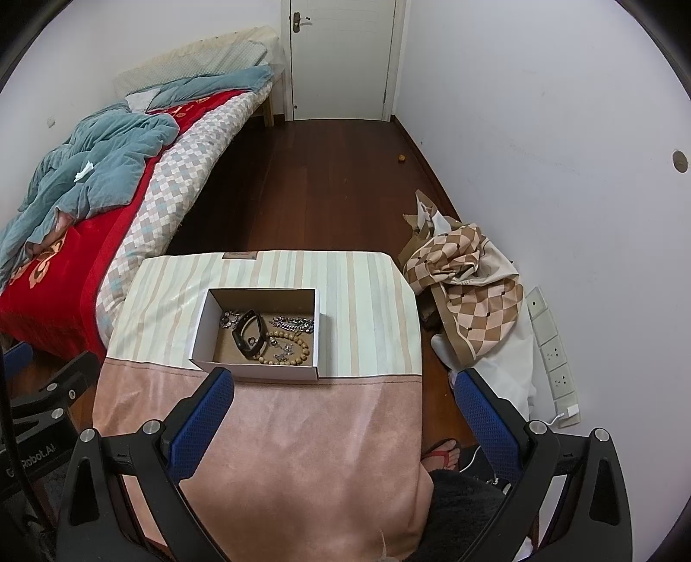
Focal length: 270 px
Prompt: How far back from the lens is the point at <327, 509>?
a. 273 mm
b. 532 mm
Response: a

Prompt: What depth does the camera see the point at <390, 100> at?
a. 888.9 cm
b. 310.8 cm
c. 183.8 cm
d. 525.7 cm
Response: c

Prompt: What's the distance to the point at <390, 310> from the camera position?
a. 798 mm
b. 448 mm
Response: b

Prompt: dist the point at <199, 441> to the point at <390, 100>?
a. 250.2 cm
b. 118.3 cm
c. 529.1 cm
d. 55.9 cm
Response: a

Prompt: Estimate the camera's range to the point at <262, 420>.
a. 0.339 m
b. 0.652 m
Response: a

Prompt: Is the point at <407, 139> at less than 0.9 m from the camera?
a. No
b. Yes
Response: a

